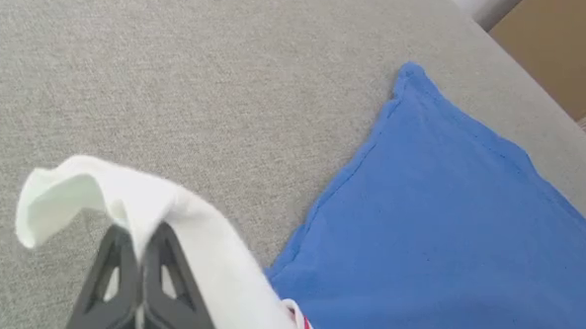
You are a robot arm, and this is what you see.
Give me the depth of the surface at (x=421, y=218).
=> Looking through the camera, the surface at (x=421, y=218) is about 30.9 centimetres away.
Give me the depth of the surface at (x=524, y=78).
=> Looking through the camera, the surface at (x=524, y=78) is about 61.9 centimetres away.
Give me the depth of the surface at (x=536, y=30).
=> Looking through the camera, the surface at (x=536, y=30) is about 106.3 centimetres away.
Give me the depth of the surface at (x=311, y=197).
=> Looking through the camera, the surface at (x=311, y=197) is about 27.6 centimetres away.
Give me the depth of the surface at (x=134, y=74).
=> Looking through the camera, the surface at (x=134, y=74) is about 25.8 centimetres away.
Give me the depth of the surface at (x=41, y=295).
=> Looking through the camera, the surface at (x=41, y=295) is about 16.4 centimetres away.
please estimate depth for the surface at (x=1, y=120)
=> Looking through the camera, the surface at (x=1, y=120) is about 19.4 centimetres away.
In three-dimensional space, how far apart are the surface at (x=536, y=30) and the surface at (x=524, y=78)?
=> The straight-line distance between the surface at (x=536, y=30) and the surface at (x=524, y=78) is 51.2 centimetres.
